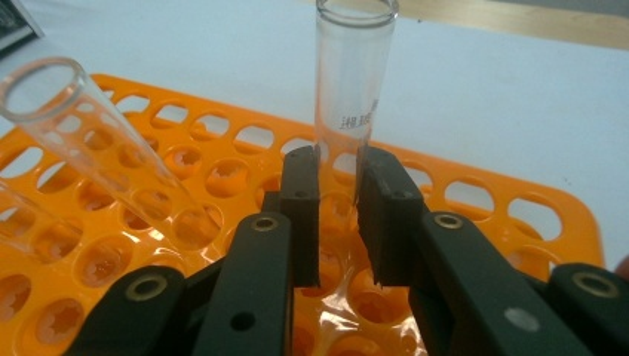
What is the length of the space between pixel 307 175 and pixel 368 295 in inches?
1.45

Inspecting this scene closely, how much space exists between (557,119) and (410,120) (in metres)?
0.094

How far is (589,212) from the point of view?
113 mm

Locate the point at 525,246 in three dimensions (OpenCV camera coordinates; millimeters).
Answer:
(62, 20, 94)

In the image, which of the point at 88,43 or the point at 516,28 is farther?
the point at 516,28

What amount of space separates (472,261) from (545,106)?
20.8 centimetres

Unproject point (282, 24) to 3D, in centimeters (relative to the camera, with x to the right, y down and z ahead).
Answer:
(-2.8, -13.7, 28.7)

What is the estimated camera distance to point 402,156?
5.01 inches

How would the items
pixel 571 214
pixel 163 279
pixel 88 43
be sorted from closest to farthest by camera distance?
pixel 163 279 < pixel 571 214 < pixel 88 43

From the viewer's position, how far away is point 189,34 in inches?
11.10

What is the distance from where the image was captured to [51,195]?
126mm

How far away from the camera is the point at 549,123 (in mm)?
205

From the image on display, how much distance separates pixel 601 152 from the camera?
190 mm

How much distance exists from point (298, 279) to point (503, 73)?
0.771 ft

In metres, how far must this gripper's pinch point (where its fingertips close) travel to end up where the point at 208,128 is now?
0.074

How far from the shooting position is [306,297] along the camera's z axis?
8.8 cm

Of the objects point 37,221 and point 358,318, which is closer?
point 358,318

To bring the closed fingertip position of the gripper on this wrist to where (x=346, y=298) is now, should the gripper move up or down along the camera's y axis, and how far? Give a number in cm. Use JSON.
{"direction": "down", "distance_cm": 2.6}

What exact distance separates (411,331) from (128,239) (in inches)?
3.82

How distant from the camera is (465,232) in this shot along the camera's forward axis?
7.1 centimetres

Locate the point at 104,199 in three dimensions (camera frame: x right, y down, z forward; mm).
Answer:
(-82, 9, 125)

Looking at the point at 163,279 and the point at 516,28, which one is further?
the point at 516,28

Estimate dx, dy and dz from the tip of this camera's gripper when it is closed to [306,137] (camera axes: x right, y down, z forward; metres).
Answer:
(-0.012, -0.024, 0.027)

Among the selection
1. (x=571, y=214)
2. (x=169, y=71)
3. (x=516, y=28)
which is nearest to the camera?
(x=571, y=214)

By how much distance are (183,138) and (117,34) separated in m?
0.217

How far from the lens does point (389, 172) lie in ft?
0.277

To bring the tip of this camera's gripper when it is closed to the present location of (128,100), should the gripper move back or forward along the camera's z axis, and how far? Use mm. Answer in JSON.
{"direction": "forward", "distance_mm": 51}
